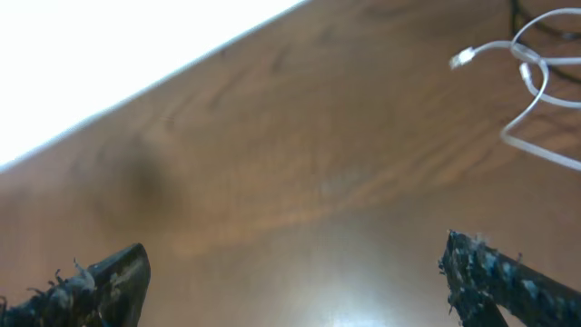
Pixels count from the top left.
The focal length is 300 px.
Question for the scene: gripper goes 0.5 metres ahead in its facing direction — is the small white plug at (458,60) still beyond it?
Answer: No.
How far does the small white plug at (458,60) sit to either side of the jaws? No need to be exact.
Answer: Right by 23 centimetres.
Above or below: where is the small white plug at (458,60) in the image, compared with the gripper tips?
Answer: Above.
